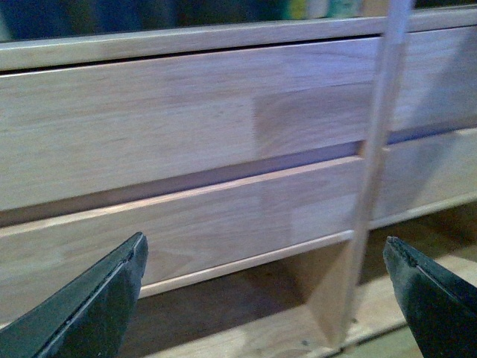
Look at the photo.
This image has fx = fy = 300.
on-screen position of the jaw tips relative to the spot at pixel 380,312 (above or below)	above
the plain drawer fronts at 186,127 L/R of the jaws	left
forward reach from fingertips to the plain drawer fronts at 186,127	234 mm
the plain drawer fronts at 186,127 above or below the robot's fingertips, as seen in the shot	above
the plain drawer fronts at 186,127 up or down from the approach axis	down
